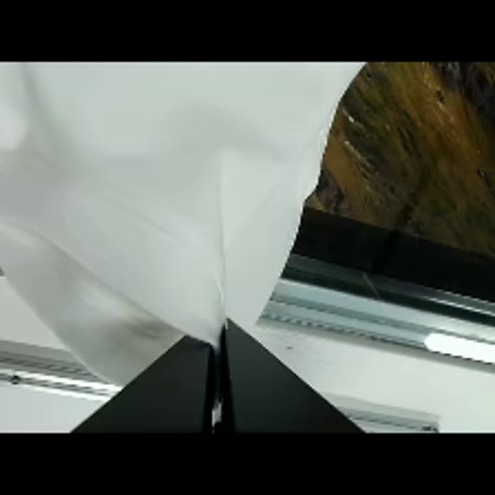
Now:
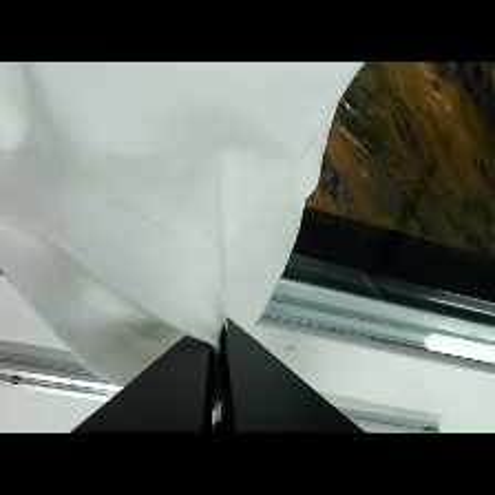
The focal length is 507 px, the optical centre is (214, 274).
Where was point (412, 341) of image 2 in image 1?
[412, 341]
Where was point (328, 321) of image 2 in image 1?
[327, 321]
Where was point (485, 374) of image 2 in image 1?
[485, 374]
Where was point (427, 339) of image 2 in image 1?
[427, 339]
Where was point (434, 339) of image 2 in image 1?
[434, 339]
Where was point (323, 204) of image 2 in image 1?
[323, 204]
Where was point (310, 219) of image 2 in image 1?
[309, 219]
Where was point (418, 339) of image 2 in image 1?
[418, 339]
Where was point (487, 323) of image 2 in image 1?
[486, 323]
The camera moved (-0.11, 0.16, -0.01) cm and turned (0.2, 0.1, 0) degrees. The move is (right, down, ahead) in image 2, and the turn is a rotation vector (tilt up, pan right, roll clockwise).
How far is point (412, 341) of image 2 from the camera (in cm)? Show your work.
Match in image 1: (412, 341)
Lens distortion: small
Corrected for the turn = (412, 341) rotated by (-0.2, -0.1, 0) degrees = (411, 343)
Parallax in y = 343 - 341 = 2 px, too small to triangulate
Depth by eye: about 46.0 cm
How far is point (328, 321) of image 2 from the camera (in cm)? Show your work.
Match in image 1: (327, 321)
Lens distortion: small
Corrected for the turn = (327, 321) rotated by (-0.2, -0.1, 0) degrees = (326, 323)
Parallax in x = 326 - 328 = -2 px, too small to triangulate
Depth by eye: about 44.3 cm
